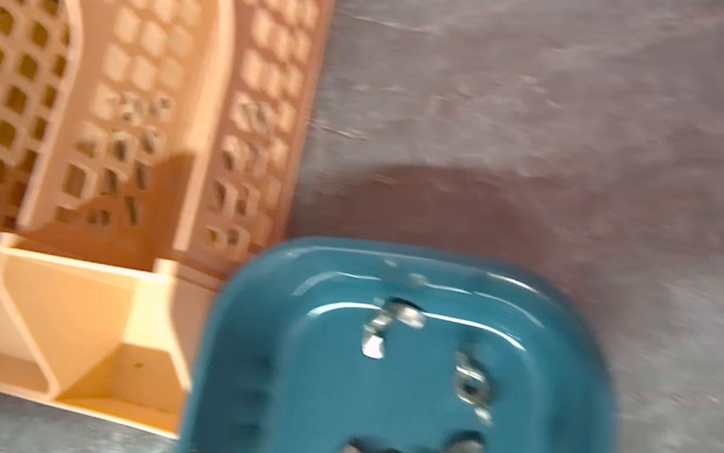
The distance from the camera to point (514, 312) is 22.1 centimeters.
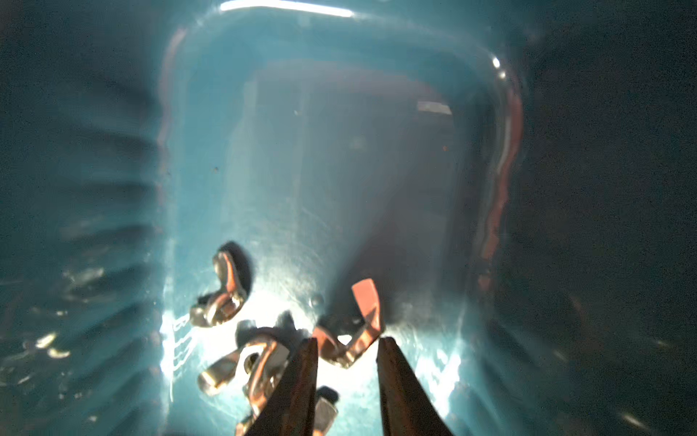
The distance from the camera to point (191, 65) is 9.4 centimeters.
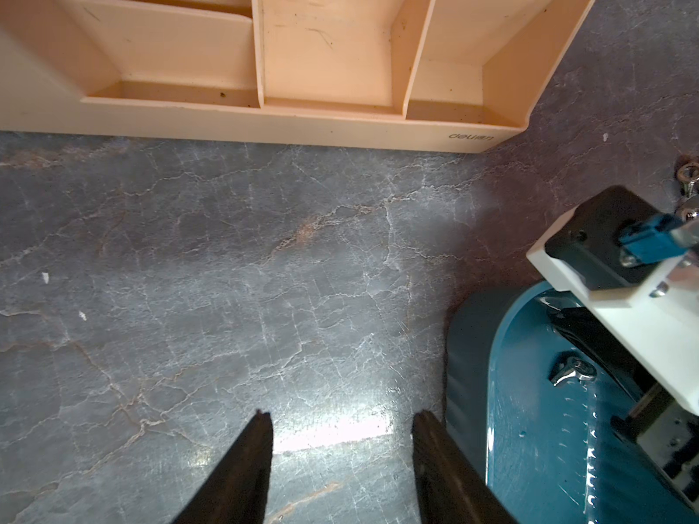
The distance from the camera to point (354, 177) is 21.2 centimeters.
